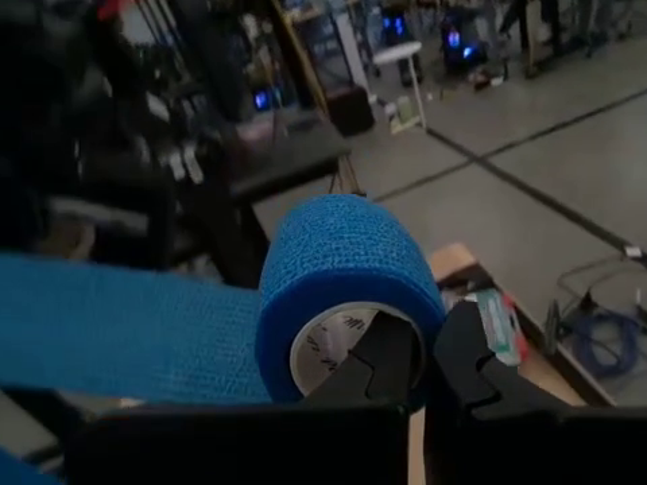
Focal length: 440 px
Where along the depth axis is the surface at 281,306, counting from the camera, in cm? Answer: about 9 centimeters
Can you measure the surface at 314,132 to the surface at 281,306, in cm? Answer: about 116 centimeters
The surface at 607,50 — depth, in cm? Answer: about 383 centimeters
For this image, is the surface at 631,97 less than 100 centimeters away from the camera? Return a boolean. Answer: false
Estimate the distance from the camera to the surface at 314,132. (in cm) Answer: about 121 centimeters
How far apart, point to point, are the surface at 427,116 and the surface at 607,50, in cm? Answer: about 183 centimeters
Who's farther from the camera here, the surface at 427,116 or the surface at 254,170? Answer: the surface at 427,116
